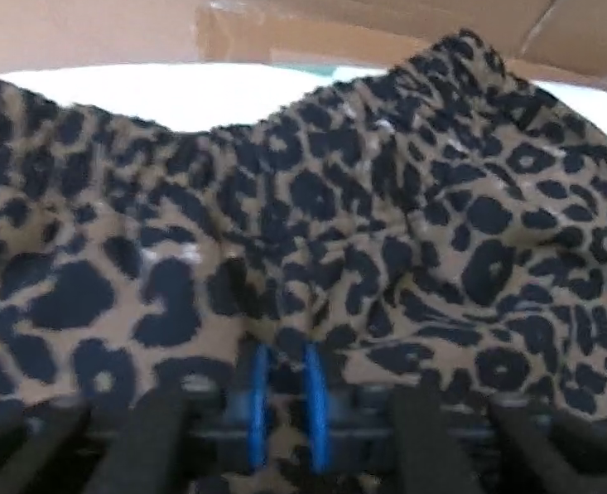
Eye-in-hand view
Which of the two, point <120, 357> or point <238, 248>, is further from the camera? Point <238, 248>
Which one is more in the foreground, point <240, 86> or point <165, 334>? Point <165, 334>
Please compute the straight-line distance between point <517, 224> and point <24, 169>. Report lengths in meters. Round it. 0.20 meters
